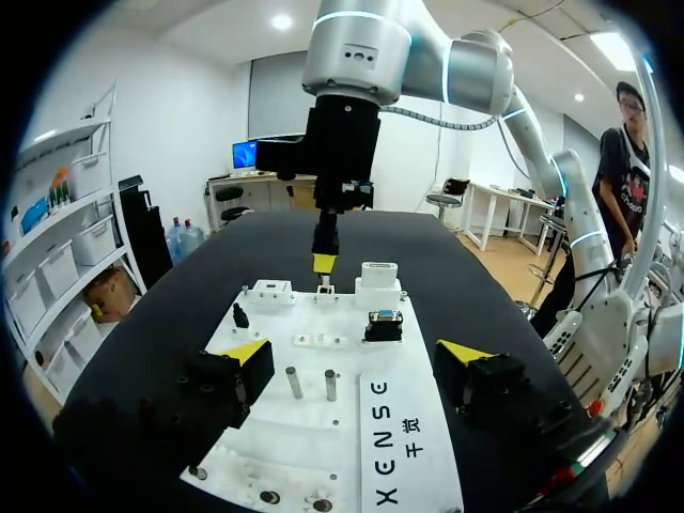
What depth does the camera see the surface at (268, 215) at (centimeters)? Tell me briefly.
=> Along the camera's viewing axis, the surface at (268, 215) is 73.1 cm out.
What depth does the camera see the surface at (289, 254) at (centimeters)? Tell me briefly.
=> Along the camera's viewing axis, the surface at (289, 254) is 45.0 cm out.
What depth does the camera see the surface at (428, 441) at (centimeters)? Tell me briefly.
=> Along the camera's viewing axis, the surface at (428, 441) is 13.3 cm out.
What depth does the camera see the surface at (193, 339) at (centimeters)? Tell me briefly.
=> Along the camera's viewing axis, the surface at (193, 339) is 22.6 cm out.
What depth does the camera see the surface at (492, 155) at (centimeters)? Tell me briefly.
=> Along the camera's viewing axis, the surface at (492, 155) is 216.9 cm out.
